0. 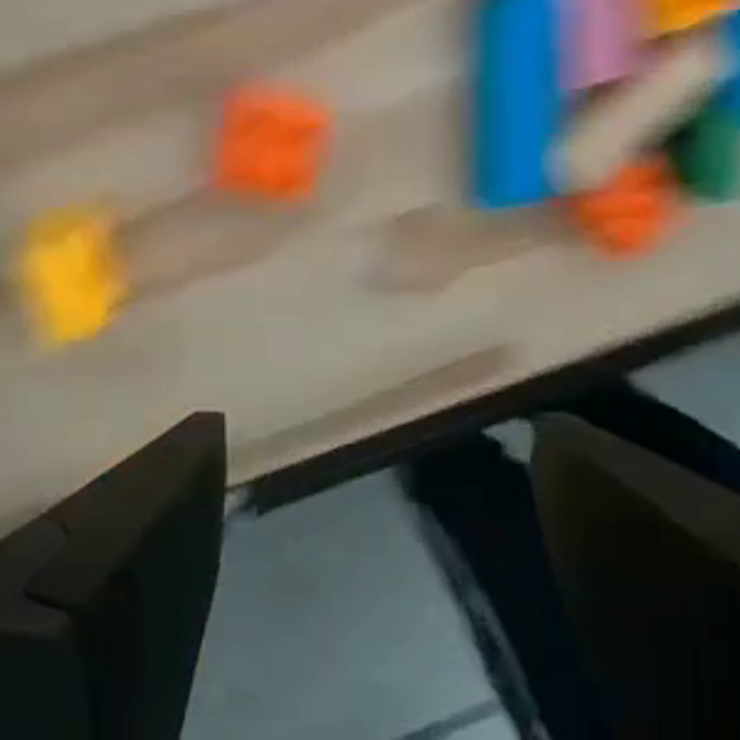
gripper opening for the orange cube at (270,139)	36 mm
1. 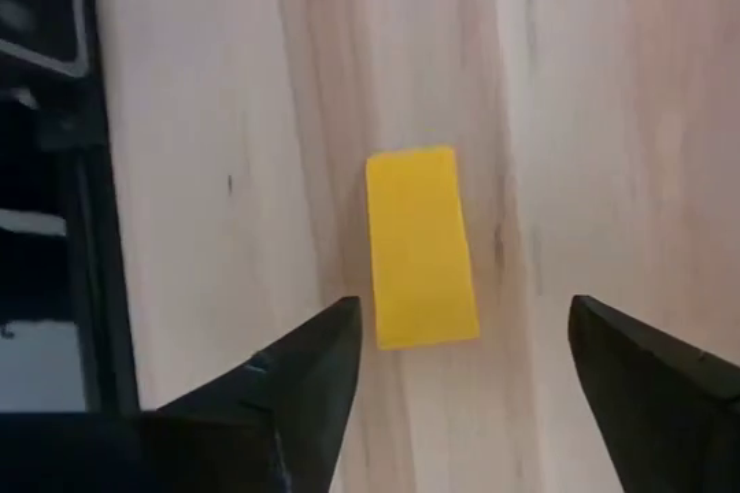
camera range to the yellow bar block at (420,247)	136 mm
